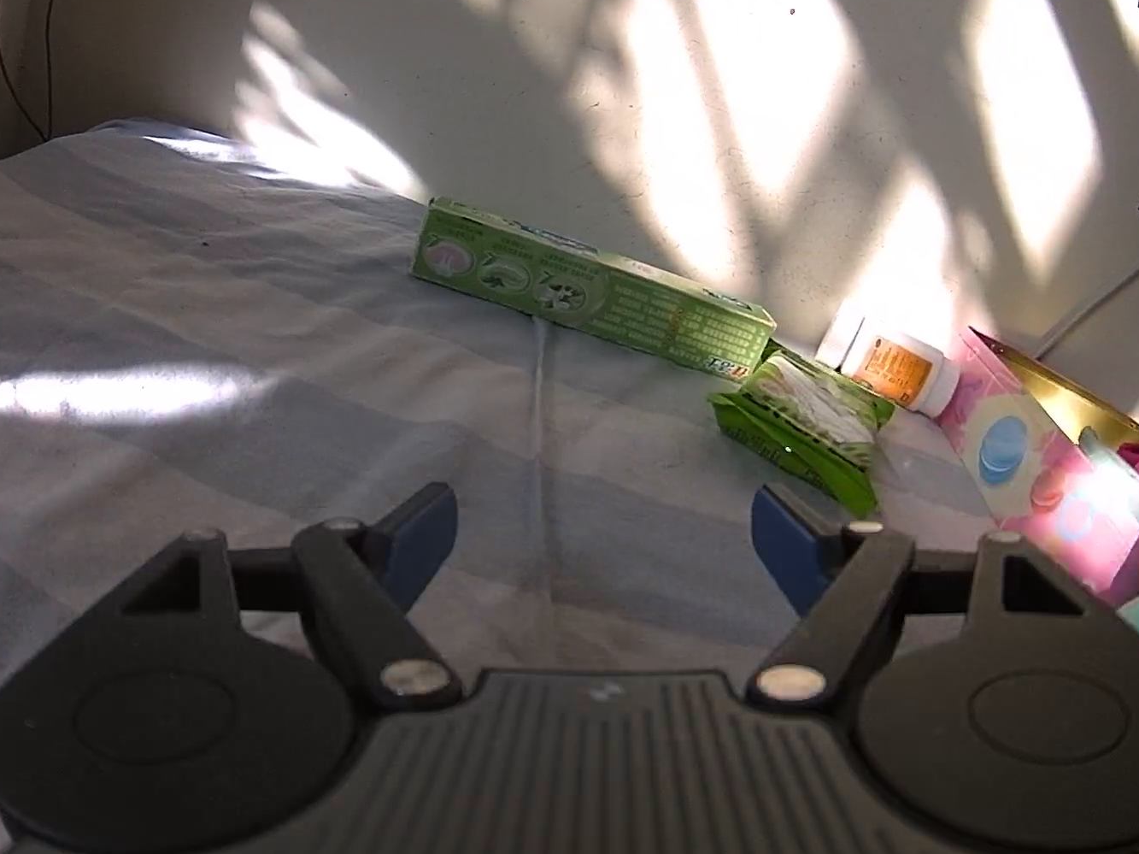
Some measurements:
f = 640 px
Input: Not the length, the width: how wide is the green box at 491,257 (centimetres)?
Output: 4.3 cm
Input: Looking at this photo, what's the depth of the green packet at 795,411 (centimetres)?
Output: 29.3 cm
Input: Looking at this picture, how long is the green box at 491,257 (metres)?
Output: 0.197 m
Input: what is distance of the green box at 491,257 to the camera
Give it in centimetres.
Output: 32.2 cm
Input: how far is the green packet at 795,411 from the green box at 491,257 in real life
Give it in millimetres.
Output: 170 mm
